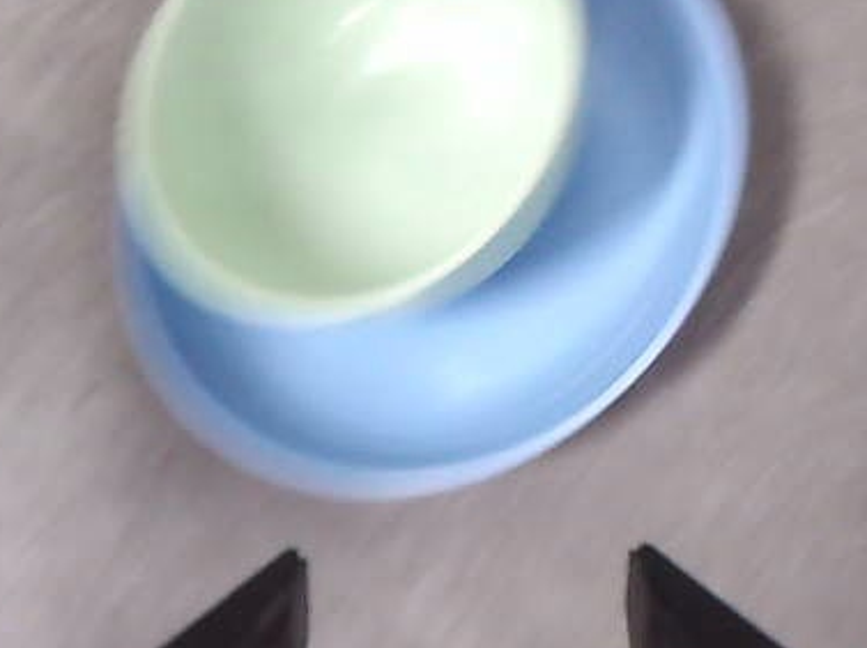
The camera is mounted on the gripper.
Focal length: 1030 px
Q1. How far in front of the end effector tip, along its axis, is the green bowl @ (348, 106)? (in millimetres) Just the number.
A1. 242

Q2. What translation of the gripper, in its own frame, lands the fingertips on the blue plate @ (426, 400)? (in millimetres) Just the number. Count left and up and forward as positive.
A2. 11, -60, 182

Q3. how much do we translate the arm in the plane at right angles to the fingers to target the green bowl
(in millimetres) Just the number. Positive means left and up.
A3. 38, 19

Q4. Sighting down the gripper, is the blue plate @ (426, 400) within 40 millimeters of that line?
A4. No

